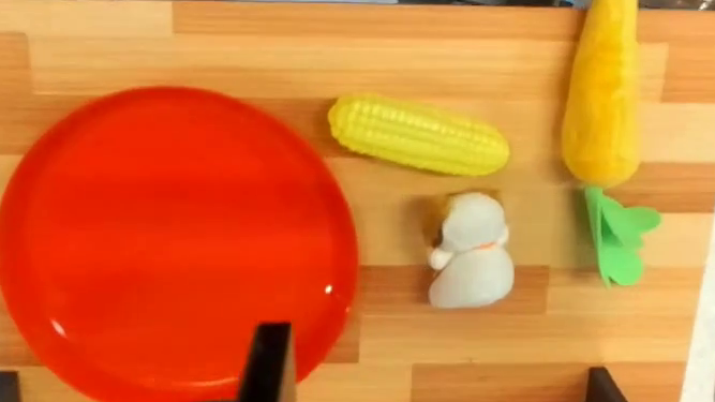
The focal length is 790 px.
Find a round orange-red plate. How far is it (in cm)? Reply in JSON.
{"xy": [176, 248], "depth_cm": 42.0}
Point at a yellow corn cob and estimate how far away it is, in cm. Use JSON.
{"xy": [417, 134], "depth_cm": 37.8}
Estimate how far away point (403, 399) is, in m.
0.450
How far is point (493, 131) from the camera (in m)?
0.388
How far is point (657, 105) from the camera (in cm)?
40.6
